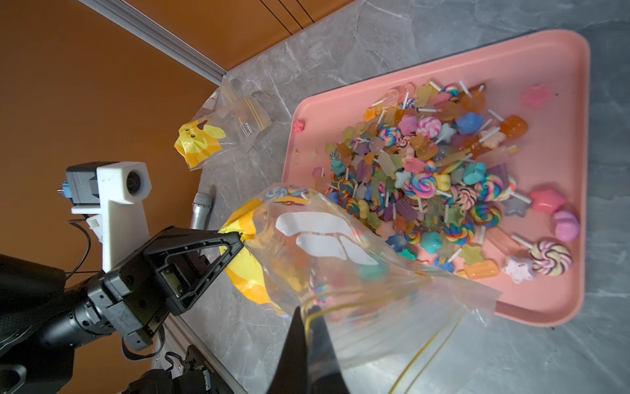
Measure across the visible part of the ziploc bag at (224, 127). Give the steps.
Physical size ~ 20.6 cm
Endpoints: (188, 166), (253, 97)
Size in pixels = sqrt((253 - 188)**2 + (166 - 97)**2) = 95 px
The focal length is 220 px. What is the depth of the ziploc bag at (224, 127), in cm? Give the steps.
Distance = focal length * physical size / size in pixels = 220 * 20.6 / 95 = 47.7 cm
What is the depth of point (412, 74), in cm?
31.5
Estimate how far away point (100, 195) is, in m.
0.183
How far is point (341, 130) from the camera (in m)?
0.380
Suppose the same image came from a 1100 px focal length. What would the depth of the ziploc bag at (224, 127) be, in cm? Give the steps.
Distance = focal length * physical size / size in pixels = 1100 * 20.6 / 95 = 238.5 cm
